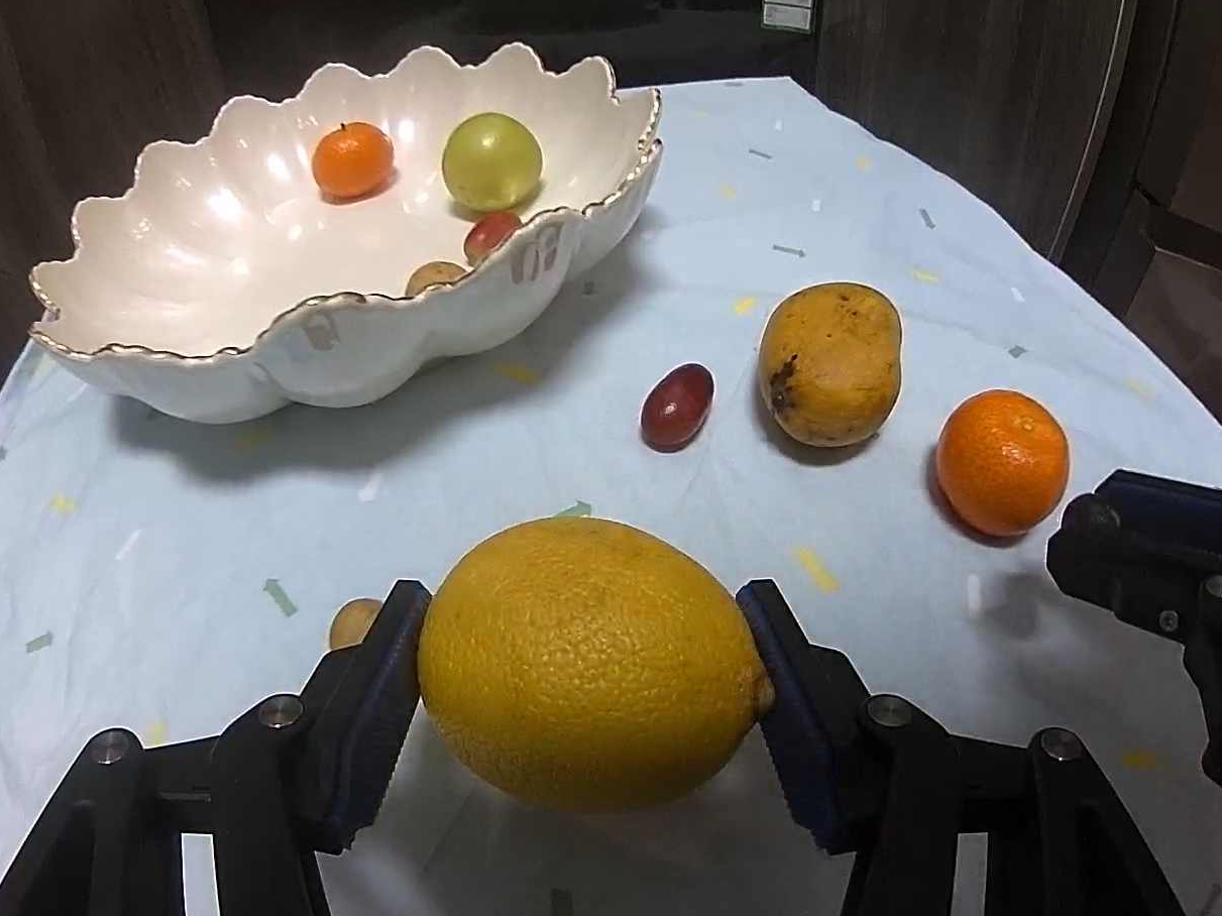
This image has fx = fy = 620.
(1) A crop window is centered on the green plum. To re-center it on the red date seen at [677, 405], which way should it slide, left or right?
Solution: right
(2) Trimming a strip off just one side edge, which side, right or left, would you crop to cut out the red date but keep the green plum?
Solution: right
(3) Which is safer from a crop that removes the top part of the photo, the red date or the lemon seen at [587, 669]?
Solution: the lemon
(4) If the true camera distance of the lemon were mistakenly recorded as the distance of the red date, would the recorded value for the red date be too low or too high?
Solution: too low
